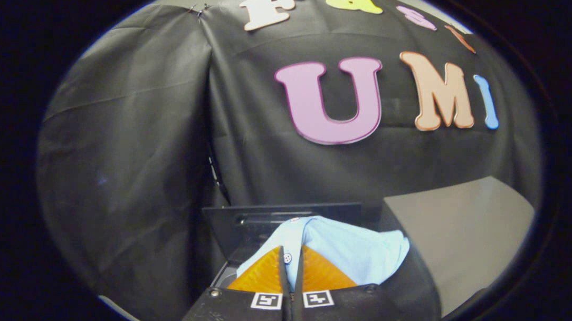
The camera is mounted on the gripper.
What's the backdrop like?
It's a black, slightly wrinkled sheet with colourful letters on it.
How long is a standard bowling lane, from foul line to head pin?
It's 60 feet, or about 18.3 metres.
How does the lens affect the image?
It gives a wide fisheye view, with curved distortion and dark, rounded edges.
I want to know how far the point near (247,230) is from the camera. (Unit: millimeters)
318 mm
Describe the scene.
A gripper with orange fingers is at the bottom of a fisheye view, with light blue fabric at its fingertips. Behind it is a black backdrop with colourful letters, including a large pink U, an orange M and a blue I. A plain grey, boxy shape is on the right.
